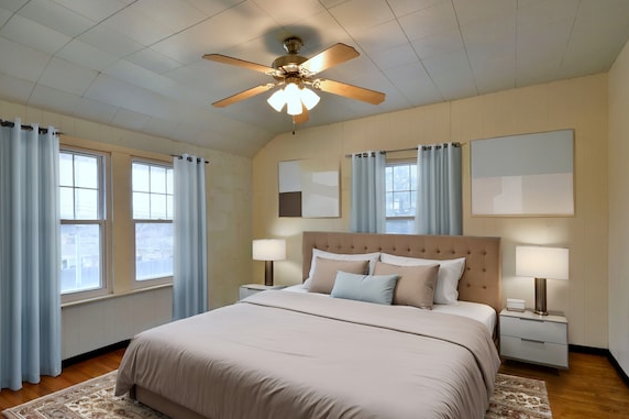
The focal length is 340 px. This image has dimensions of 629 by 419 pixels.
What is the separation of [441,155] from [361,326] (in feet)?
7.26

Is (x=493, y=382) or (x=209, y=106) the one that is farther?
(x=209, y=106)

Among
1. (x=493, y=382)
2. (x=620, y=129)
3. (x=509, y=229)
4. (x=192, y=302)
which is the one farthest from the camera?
(x=192, y=302)

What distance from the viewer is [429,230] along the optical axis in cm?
375

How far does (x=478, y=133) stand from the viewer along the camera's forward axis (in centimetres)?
362

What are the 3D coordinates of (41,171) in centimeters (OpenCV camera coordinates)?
(-238, -33, 292)

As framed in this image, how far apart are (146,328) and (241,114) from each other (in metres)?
2.71

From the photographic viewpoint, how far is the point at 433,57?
9.17 feet

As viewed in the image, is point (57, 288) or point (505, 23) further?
point (57, 288)

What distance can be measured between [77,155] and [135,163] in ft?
1.86

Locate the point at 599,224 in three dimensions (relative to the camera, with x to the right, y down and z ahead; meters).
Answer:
(2.62, 0.14, 3.13)

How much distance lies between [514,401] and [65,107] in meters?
4.38

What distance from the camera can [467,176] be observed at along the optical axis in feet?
12.1

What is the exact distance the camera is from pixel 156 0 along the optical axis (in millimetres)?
2021

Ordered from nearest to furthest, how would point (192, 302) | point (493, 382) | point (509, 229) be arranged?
1. point (493, 382)
2. point (509, 229)
3. point (192, 302)

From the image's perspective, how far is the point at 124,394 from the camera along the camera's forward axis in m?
2.48

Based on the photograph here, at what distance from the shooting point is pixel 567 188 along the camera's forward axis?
10.6ft

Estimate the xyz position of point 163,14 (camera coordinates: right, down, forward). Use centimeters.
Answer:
(-96, -124, 216)

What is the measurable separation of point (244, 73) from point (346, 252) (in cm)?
229

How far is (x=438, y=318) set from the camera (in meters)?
2.50

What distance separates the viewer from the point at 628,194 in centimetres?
264

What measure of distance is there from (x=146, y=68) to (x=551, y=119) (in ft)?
12.4

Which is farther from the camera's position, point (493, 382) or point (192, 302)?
point (192, 302)
